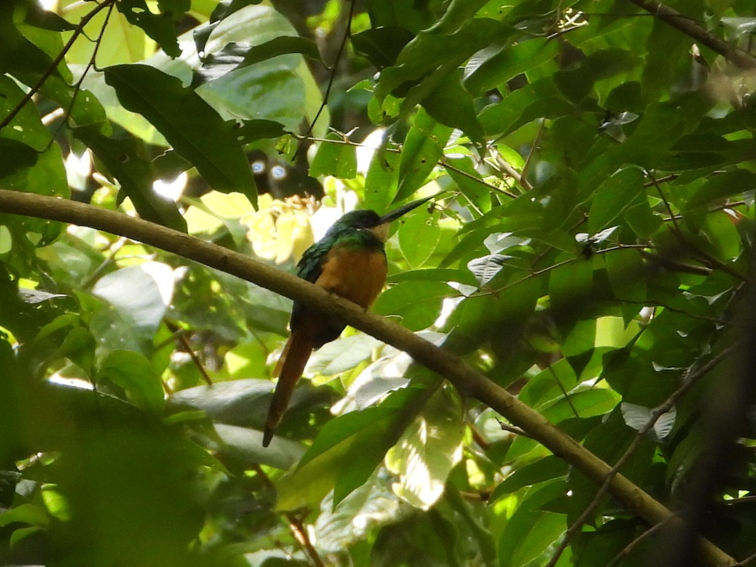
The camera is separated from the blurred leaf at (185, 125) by 83.2 cm.
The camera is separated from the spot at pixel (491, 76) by 84.1 cm.
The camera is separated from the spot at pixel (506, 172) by 106.3 cm.
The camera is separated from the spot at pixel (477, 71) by 82.8 cm.
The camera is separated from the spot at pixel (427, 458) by 91.9 cm.
